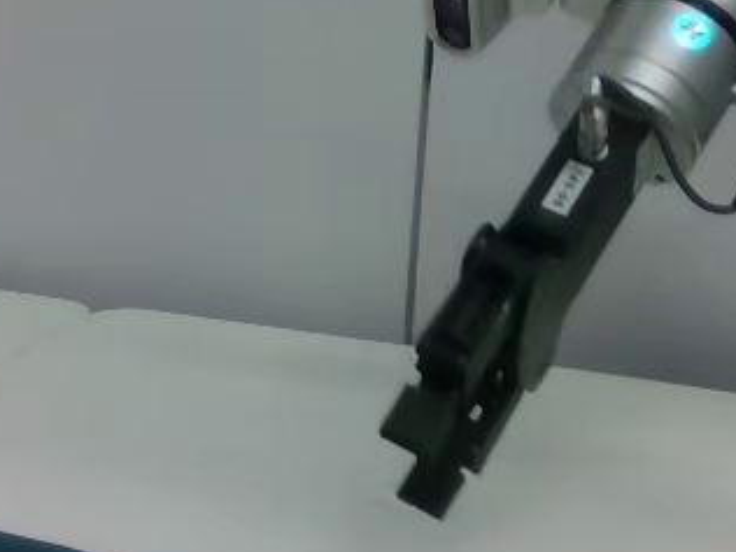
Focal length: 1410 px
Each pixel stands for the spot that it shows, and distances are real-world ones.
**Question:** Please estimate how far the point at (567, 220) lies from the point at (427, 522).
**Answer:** About 17.1 centimeters apart.

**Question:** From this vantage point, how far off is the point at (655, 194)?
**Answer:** 80.7 centimeters or so.

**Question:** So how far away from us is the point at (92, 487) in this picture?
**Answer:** Somewhere near 60.7 centimeters.

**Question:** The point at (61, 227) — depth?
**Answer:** 89.8 centimeters from the camera.

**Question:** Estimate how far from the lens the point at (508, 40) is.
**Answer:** About 79.9 centimeters.

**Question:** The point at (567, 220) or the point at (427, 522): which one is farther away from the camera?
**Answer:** I think the point at (427, 522).

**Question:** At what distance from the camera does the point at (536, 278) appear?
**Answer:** The point at (536, 278) sits about 48.9 centimeters away.

